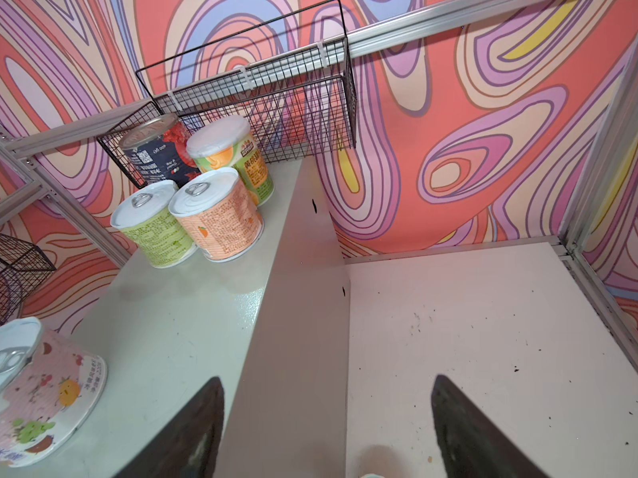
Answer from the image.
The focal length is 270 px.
* **pixel (x=621, y=433) camera range:** 36.0cm
* **pixel (x=576, y=34) camera range:** 39.1cm
* **pixel (x=54, y=172) camera range:** 68.9cm
* **pixel (x=100, y=411) camera range:** 20.7cm
* **pixel (x=471, y=228) camera range:** 63.6cm
* **pixel (x=291, y=102) camera range:** 51.6cm
* **dist pixel (x=576, y=34) to pixel (x=291, y=102):** 45.5cm
* **pixel (x=53, y=164) observed depth:** 67.3cm
